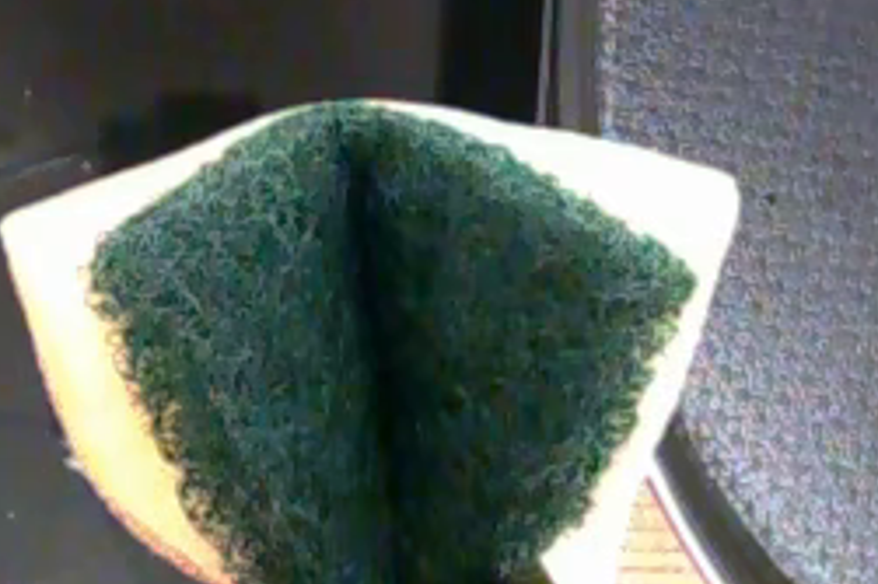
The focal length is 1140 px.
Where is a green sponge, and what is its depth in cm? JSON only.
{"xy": [390, 312], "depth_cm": 8.5}
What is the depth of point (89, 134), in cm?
21.7
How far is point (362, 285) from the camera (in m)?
0.09
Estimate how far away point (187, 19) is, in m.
0.22
